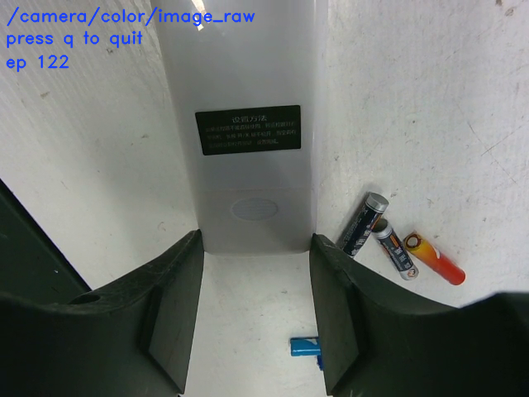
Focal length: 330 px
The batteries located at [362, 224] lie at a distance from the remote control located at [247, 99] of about 83 mm.
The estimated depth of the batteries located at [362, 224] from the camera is 156 mm.
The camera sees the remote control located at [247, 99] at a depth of 110 mm.
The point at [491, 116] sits 136 mm from the camera.
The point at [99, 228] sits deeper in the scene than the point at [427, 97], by 31 mm.
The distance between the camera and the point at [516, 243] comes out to 177 mm.
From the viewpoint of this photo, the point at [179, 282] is 98 mm away.
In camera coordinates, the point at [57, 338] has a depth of 45 mm.
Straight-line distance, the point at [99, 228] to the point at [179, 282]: 87 mm.
